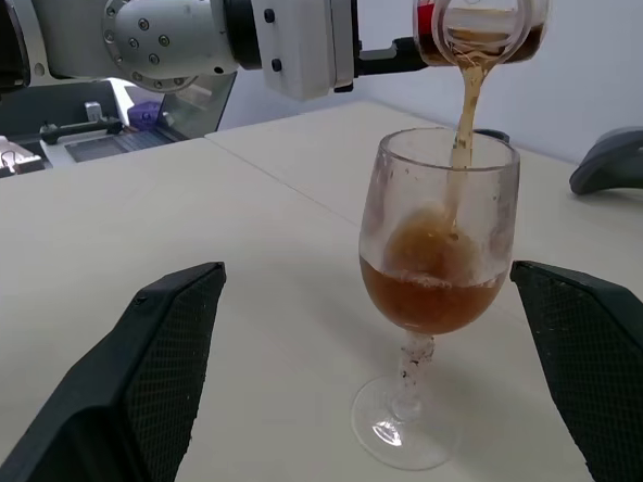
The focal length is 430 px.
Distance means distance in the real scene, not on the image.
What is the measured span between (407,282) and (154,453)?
5.05 inches

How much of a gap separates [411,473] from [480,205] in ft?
0.529

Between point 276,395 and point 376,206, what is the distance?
0.524ft

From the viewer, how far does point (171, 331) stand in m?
0.071

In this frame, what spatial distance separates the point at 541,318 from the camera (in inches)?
3.59

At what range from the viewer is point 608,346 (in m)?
0.069

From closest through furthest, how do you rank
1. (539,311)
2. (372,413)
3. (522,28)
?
(539,311), (522,28), (372,413)

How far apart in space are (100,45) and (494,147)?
206mm

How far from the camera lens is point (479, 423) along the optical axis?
0.261 metres

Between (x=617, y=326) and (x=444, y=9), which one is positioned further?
(x=444, y=9)

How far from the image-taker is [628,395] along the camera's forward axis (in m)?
0.064

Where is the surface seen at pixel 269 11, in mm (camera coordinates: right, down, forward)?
(-23, -103, 189)

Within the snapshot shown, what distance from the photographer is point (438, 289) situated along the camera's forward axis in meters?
0.173

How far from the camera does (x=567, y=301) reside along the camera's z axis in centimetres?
8.1

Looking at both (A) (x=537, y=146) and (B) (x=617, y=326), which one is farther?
(A) (x=537, y=146)

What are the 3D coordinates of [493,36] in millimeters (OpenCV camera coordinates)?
(64, -77, 156)

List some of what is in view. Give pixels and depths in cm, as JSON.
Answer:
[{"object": "drink", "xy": [431, 299], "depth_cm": 17.6}]

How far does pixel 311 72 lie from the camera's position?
193 millimetres
